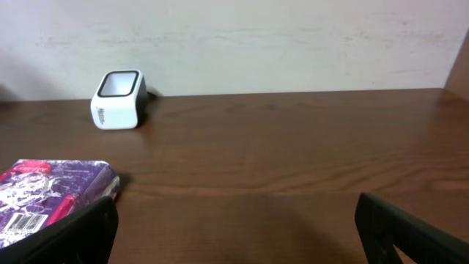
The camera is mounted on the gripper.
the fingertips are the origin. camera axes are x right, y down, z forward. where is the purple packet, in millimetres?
(-200, 27, 162)
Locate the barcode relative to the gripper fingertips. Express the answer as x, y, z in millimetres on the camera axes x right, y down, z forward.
(-196, 53, 129)
